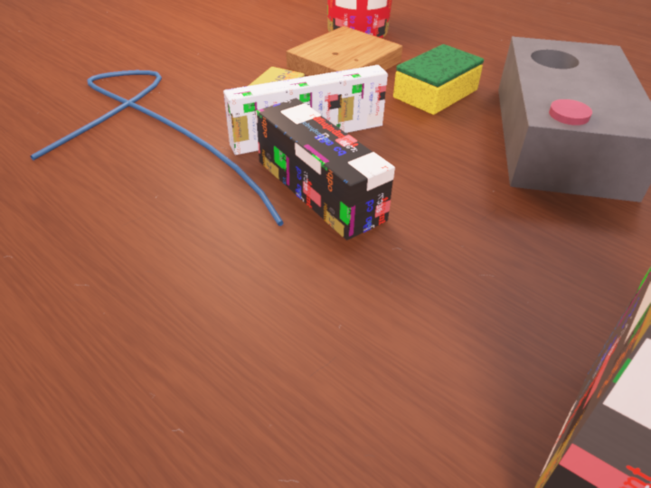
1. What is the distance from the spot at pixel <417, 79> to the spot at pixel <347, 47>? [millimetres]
125 millimeters
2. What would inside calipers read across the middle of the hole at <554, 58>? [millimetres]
46 millimeters
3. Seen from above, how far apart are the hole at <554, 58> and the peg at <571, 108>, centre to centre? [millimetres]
114 millimeters
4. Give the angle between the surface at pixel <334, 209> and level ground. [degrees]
90 degrees
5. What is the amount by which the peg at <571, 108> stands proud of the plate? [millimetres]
6 millimeters
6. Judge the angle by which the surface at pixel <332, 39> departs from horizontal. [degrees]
0 degrees
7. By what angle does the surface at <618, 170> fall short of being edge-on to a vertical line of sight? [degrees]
0 degrees
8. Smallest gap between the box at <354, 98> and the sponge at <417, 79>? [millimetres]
46 millimeters
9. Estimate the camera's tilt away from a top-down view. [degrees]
48 degrees
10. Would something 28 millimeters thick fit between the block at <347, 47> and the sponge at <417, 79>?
Yes
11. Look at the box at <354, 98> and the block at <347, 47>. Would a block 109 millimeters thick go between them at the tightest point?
No
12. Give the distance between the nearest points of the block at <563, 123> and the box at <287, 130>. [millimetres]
122 millimeters
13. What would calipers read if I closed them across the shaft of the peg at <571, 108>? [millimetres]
32 millimeters
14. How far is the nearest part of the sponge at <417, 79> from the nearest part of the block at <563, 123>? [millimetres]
24 millimeters
